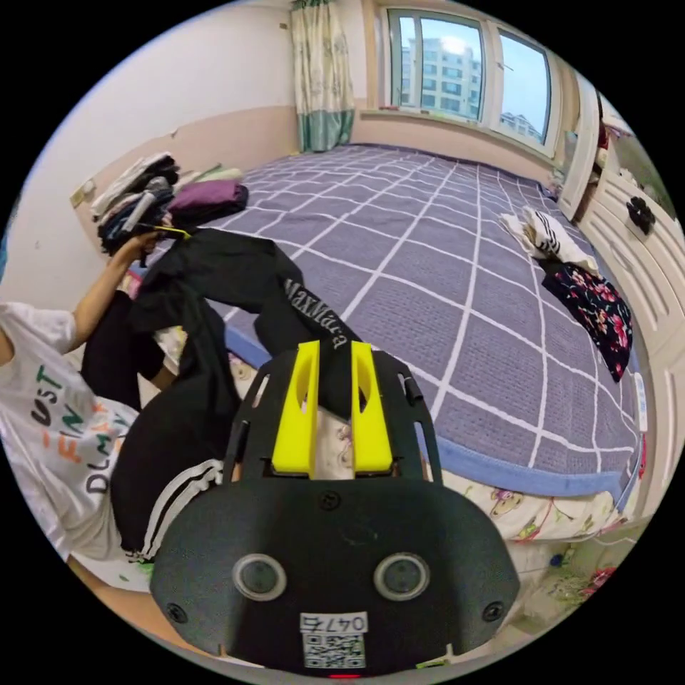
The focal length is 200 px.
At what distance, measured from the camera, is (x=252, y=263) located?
0.385 metres

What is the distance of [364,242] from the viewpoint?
1.379 ft

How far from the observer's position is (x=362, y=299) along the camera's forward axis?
0.329 m

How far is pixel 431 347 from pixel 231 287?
14.83 inches

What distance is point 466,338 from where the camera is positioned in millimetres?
281

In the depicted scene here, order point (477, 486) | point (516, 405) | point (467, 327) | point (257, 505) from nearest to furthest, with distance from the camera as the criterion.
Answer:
point (257, 505) < point (477, 486) < point (516, 405) < point (467, 327)

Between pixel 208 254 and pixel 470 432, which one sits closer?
pixel 470 432

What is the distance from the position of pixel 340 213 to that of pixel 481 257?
39.3 cm

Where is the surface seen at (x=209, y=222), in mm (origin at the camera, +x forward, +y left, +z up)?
(555, 491, 449)

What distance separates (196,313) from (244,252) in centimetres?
22.2

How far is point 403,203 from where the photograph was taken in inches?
21.41

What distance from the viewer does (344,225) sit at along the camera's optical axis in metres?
0.466

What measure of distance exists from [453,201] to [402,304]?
61.5 cm

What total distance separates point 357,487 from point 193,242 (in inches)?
26.76

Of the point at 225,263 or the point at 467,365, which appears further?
the point at 225,263

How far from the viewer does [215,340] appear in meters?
0.266

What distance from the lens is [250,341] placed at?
292 mm

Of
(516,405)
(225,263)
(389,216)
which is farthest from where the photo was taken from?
(389,216)

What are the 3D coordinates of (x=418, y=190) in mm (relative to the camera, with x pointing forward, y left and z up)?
(621, -296, 612)

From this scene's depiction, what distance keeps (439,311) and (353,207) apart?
1.453 feet

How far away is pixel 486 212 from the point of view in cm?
52.4

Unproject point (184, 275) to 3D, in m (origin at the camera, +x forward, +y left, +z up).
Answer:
(0.367, 0.374, 0.165)
